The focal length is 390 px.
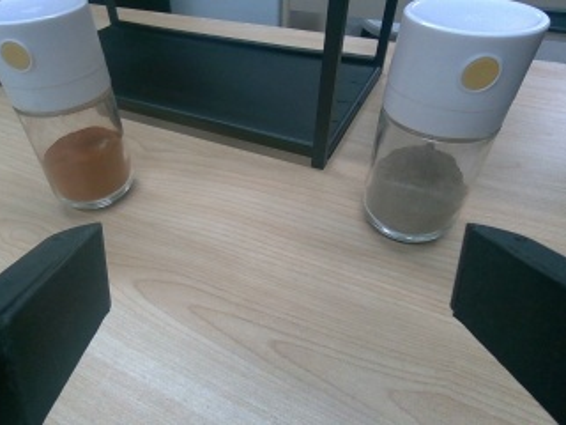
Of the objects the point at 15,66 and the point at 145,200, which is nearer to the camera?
the point at 15,66

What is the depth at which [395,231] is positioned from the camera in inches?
8.93

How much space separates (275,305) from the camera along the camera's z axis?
200 millimetres

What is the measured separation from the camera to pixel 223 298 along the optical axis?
0.202 m

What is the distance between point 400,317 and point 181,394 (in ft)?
0.363

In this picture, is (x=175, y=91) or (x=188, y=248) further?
(x=175, y=91)

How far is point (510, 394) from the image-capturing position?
172 mm

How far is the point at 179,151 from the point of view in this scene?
0.992ft

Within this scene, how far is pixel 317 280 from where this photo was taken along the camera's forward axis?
8.37 inches

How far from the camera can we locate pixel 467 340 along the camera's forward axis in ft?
0.622

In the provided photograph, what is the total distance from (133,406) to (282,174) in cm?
17.8

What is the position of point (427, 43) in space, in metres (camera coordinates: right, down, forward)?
(0.057, -0.067, 0.159)

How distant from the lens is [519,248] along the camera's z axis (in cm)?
8.3

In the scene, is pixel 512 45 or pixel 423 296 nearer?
pixel 512 45

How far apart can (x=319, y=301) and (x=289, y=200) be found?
81 mm

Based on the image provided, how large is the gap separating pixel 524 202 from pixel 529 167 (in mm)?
46

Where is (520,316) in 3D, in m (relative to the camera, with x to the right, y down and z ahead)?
(0.046, 0.020, 0.080)

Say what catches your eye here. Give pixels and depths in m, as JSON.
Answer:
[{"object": "orange-powder jar", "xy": [66, 107], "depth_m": 0.193}, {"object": "brown-powder jar", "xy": [423, 115], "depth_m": 0.176}]
